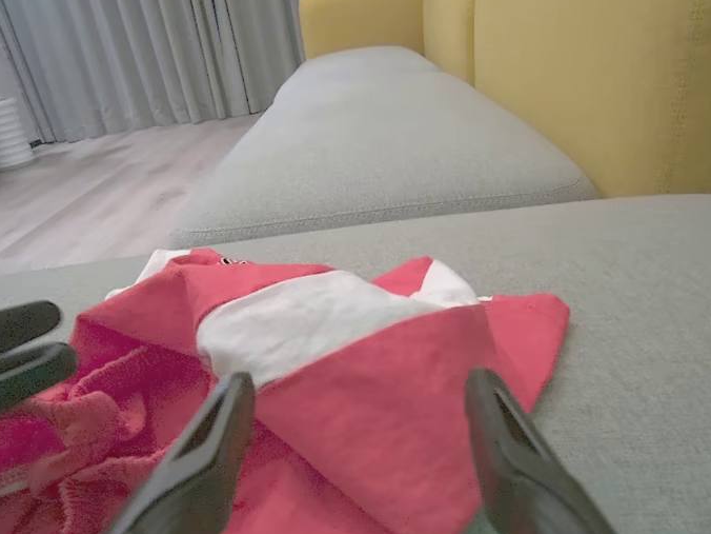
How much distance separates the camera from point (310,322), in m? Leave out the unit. 0.183
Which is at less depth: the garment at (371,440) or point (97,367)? garment at (371,440)
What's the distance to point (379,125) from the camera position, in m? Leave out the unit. 0.877
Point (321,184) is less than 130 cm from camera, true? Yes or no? yes
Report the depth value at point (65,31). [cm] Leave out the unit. 357.7
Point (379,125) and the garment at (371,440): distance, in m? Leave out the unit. 0.765
